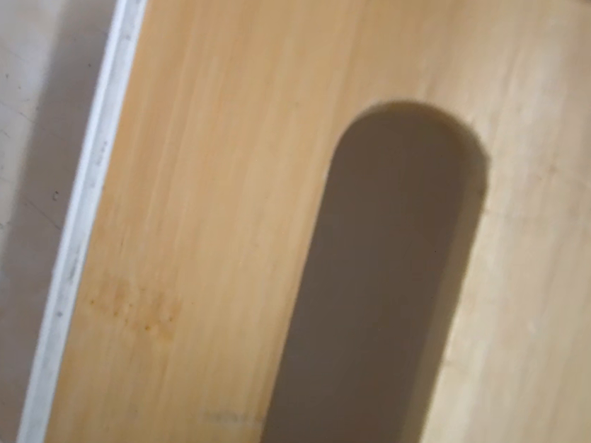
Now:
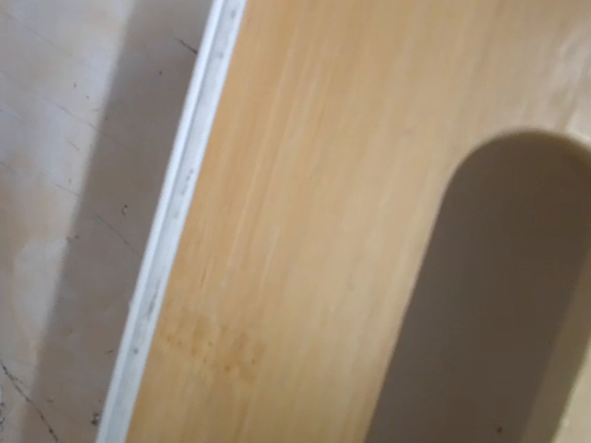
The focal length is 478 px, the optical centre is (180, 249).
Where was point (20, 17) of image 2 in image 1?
out of view
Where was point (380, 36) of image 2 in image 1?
[261, 23]
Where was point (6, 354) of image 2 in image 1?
out of view
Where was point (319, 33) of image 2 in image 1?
[208, 19]
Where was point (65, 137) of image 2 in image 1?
out of view
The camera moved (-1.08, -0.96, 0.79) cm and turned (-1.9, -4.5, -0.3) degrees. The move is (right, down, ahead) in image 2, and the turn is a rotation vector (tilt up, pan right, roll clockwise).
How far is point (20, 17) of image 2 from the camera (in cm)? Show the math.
Same point in image 1: out of view, so can't triangulate
Estimated depth ≈ 14.6 cm
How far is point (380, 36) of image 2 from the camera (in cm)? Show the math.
Same point in image 1: (261, 23)
Lens distortion: small, but non-square pixels can throw off triangulation
Estimated depth ≈ 7.9 cm
